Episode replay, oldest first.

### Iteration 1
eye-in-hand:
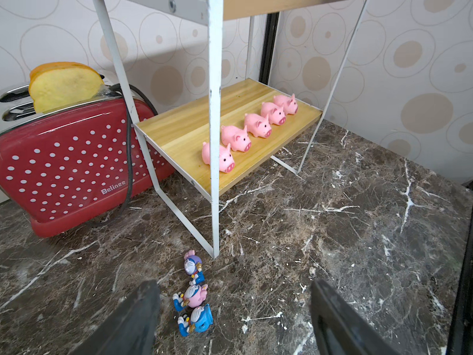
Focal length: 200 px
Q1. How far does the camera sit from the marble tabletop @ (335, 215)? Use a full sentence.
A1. The distance from the camera to the marble tabletop @ (335, 215) is 0.432 m.

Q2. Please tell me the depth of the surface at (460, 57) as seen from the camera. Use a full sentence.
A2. The camera is separated from the surface at (460, 57) by 0.471 m.

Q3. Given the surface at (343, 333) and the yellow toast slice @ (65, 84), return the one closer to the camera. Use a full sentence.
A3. Between the surface at (343, 333) and the yellow toast slice @ (65, 84), the one that comes first in depth is the surface at (343, 333).


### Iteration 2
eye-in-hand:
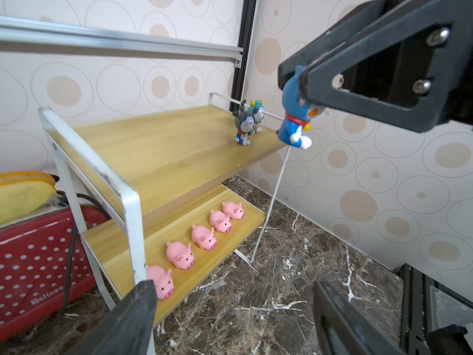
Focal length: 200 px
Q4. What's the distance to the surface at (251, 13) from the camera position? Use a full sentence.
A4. Seen from the camera, the surface at (251, 13) lies at a depth of 0.653 m.

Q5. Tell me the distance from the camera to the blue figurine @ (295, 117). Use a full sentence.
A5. In camera coordinates, the blue figurine @ (295, 117) has a depth of 0.128 m.

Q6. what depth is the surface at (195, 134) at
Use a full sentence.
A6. The camera sees the surface at (195, 134) at a depth of 0.296 m.

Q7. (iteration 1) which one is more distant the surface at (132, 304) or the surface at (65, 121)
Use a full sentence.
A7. Between the surface at (132, 304) and the surface at (65, 121), the one lying at greater depth is the surface at (65, 121).

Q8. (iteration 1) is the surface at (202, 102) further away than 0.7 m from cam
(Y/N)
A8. N

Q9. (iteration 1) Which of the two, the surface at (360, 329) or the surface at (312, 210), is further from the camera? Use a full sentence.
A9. Between the surface at (360, 329) and the surface at (312, 210), the greater distance from the camera belongs to the surface at (312, 210).

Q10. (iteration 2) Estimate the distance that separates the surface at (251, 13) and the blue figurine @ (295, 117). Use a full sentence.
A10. The surface at (251, 13) and the blue figurine @ (295, 117) are 0.705 m apart.

